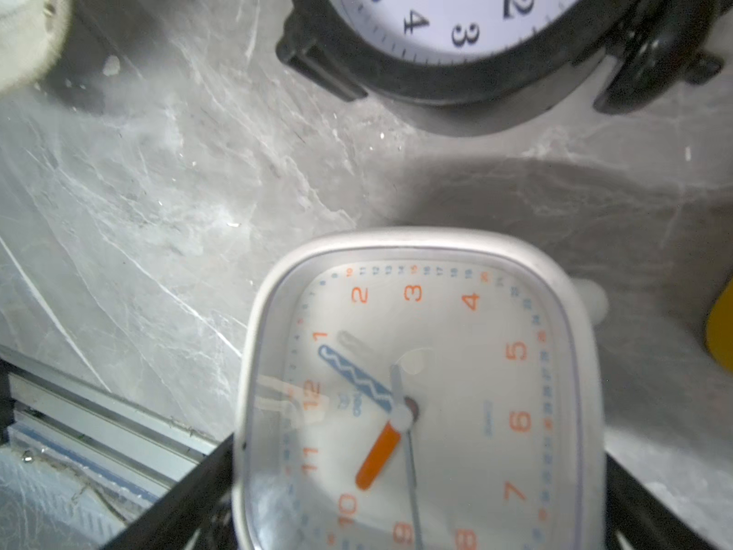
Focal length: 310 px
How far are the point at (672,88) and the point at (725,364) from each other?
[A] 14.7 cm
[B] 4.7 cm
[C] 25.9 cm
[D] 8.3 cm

D

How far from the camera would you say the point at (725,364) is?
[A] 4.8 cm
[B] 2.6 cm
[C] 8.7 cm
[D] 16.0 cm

C

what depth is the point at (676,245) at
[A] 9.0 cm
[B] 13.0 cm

A

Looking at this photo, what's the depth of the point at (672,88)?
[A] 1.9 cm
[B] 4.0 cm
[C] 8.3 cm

C

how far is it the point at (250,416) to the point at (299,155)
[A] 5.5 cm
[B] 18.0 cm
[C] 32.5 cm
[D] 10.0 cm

D

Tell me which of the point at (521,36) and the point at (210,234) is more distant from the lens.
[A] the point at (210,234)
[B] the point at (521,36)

A

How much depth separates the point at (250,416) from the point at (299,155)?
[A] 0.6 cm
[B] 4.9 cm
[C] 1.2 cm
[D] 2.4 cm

B

